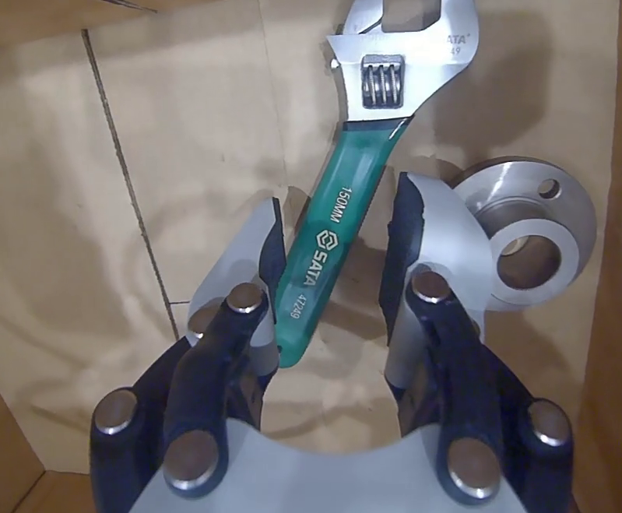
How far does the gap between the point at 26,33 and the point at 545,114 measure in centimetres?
18.0

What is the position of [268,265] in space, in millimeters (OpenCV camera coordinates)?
(-13, 3, 108)

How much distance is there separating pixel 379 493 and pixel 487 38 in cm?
12.6

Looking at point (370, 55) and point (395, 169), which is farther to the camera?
point (395, 169)

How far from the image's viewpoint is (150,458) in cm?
7.1

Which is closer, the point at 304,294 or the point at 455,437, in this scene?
the point at 455,437

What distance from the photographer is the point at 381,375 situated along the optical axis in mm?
168

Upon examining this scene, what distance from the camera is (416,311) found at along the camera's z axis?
3.24 inches

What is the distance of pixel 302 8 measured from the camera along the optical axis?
0.11 meters

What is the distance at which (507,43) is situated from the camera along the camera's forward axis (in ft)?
0.36

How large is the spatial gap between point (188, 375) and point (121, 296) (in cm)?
11.6

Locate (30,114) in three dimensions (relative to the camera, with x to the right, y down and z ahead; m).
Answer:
(-0.111, -0.055, 0.143)

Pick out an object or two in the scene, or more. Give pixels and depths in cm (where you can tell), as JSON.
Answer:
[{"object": "adjustable wrench", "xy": [376, 136], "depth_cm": 11.4}, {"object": "round metal ring", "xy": [574, 237]}]

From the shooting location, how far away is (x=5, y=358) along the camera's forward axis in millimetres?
204

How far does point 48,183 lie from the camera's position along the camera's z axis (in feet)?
0.51

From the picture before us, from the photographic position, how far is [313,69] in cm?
12.1

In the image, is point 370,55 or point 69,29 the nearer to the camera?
point 370,55

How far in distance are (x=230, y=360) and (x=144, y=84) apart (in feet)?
0.36
